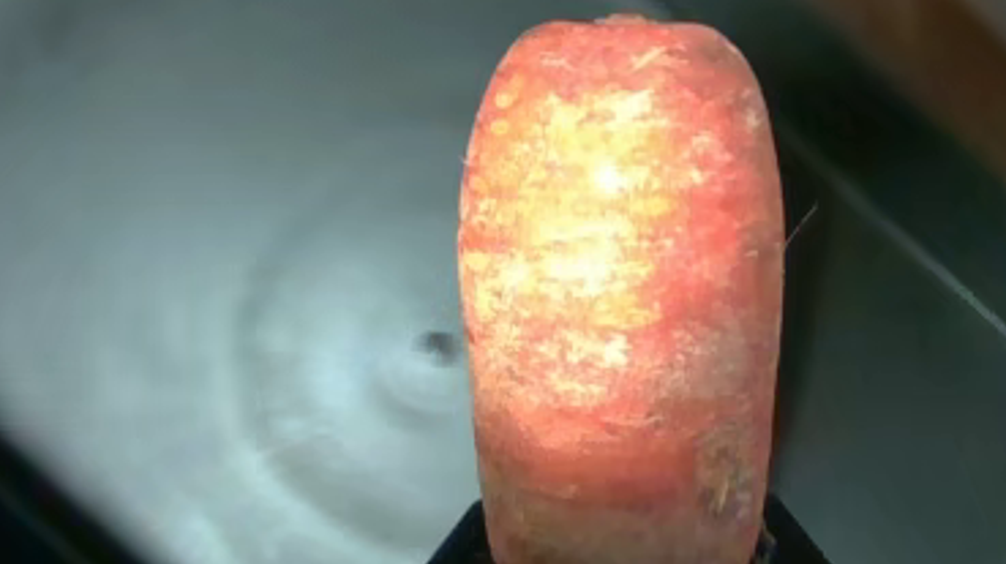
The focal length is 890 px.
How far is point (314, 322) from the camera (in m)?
0.184
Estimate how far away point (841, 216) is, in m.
0.184
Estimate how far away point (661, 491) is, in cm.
7.1
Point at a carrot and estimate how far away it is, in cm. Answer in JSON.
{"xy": [620, 194], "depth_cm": 6.8}
